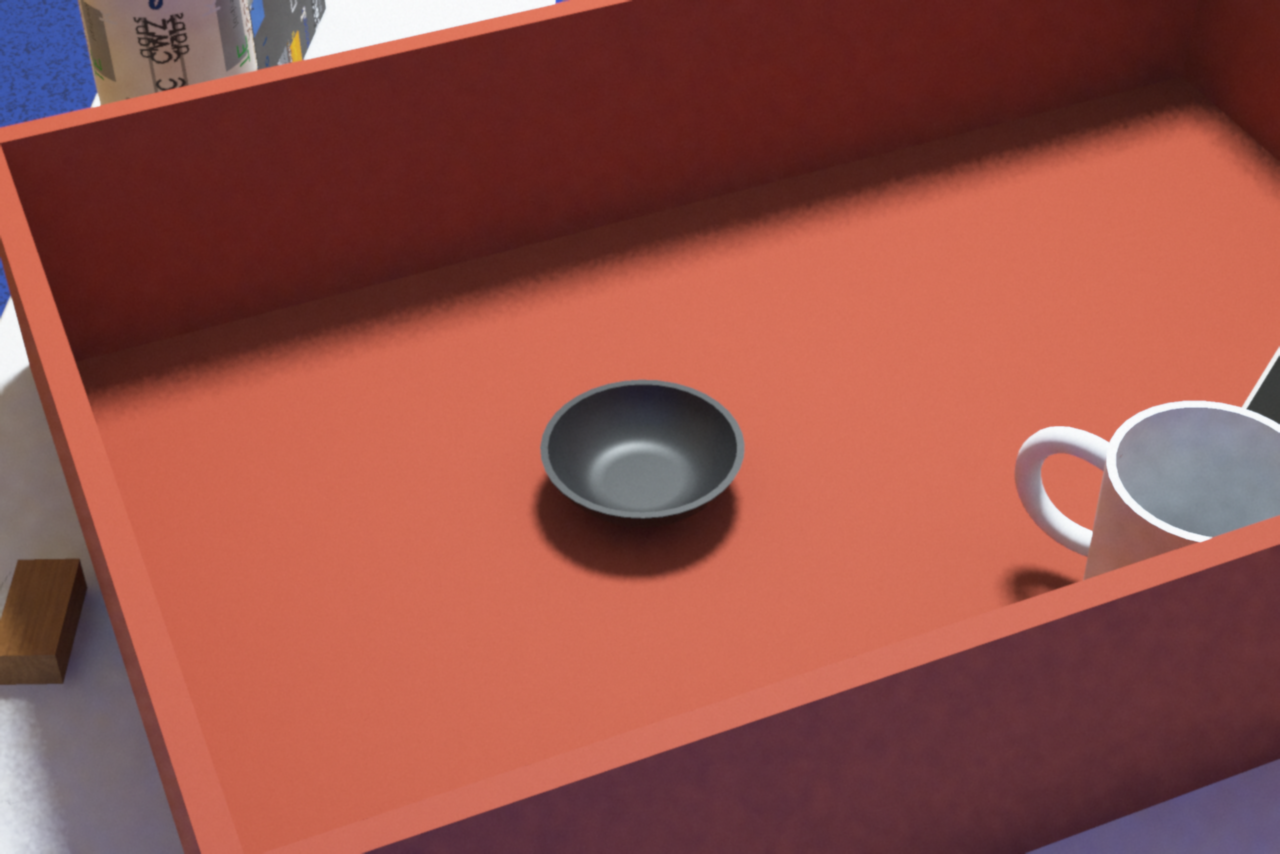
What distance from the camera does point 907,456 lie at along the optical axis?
34.21 inches

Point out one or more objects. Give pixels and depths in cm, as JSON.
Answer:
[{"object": "bowl", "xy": [642, 452], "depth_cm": 86.6}]

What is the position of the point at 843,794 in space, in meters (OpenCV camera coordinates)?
(0.063, 0.115, 0.656)

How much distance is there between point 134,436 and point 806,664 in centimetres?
30.3

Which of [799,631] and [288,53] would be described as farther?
[288,53]

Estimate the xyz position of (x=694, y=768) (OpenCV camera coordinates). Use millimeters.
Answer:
(16, 100, 616)

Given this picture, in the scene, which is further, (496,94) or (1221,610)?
(496,94)

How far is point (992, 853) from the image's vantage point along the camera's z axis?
715 mm

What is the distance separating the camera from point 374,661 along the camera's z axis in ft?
2.584

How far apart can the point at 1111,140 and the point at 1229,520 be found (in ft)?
0.972

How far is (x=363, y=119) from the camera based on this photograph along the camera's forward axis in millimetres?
900

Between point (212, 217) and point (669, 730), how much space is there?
390mm

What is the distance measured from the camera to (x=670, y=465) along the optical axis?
86.0 centimetres

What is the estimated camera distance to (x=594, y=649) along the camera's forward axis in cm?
79.1

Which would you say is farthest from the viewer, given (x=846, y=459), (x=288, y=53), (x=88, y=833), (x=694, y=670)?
(x=288, y=53)

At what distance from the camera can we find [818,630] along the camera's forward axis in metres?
0.797

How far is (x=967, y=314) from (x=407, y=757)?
339 millimetres

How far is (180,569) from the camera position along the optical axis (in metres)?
0.824
